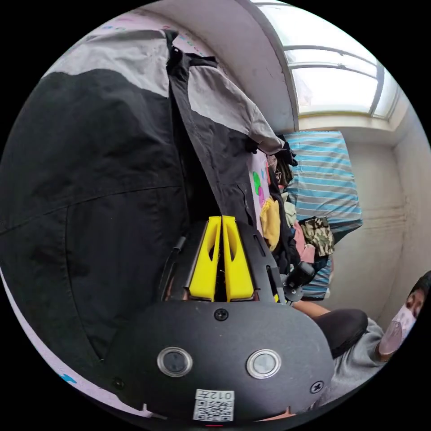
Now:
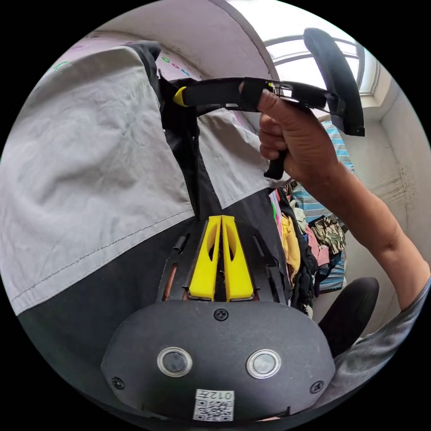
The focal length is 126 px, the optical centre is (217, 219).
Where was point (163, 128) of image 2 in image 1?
[165, 69]
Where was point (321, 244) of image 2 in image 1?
[308, 243]
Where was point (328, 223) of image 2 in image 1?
[319, 225]
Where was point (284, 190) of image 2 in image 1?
[277, 177]
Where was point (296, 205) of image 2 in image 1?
[288, 200]
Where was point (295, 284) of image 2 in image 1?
hidden
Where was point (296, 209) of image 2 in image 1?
[288, 203]
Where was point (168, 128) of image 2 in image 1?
[168, 69]
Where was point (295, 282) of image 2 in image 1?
hidden
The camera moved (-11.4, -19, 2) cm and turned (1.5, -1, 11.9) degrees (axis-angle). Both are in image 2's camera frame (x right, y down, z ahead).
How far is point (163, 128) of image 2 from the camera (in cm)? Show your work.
In image 1: (165, 69)
Lens distortion: too large to triangulate
Depth ≈ 13.6 cm
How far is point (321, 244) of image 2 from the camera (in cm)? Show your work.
In image 1: (308, 243)
Lens distortion: too large to triangulate
Depth ≈ 105.7 cm
